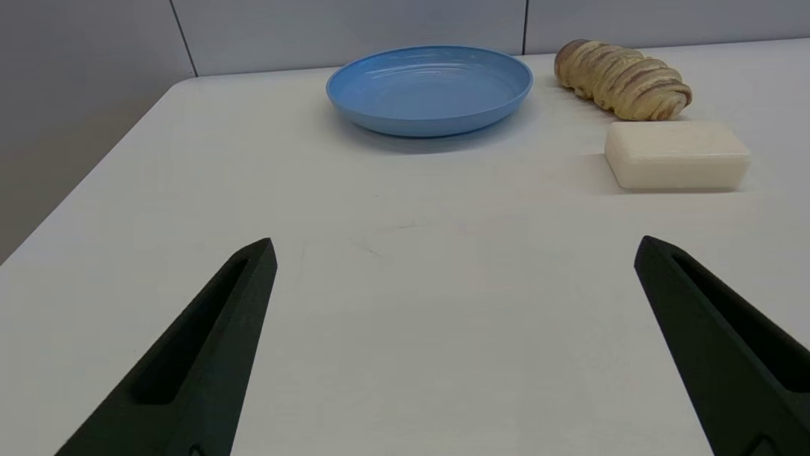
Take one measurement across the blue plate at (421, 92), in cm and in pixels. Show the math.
Actual size: about 19.6 cm
Edges: (328, 96), (530, 86)
Apparent size = sqrt((530 - 328)^2 + (96 - 86)^2) = 202 px
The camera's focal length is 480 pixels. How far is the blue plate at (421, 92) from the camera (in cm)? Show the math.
Distance from the camera = focal length * actual size / apparent size = 480 * 19.6 / 202 = 46.6 cm
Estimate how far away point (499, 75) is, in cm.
50.9
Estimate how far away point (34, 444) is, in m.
0.222
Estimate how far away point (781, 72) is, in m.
0.507
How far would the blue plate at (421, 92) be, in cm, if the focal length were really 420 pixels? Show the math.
Distance from the camera = focal length * actual size / apparent size = 420 * 19.6 / 202 = 40.8 cm
